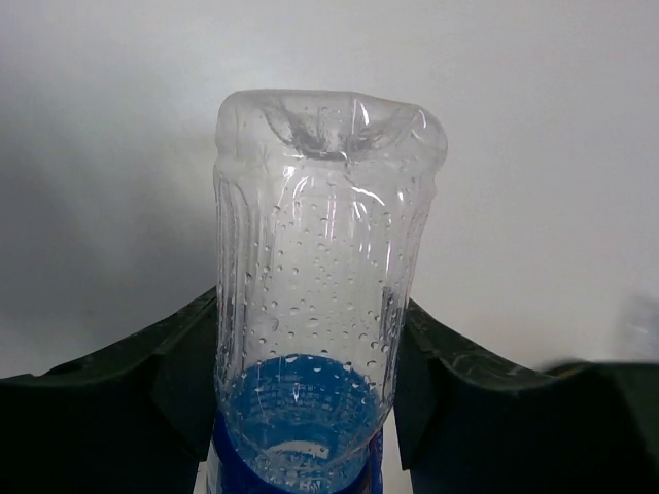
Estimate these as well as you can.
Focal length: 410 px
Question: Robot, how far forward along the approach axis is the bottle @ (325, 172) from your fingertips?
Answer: 1.9 centimetres

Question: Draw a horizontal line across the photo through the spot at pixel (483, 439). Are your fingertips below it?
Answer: no

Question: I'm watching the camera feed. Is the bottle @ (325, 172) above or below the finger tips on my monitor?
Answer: above

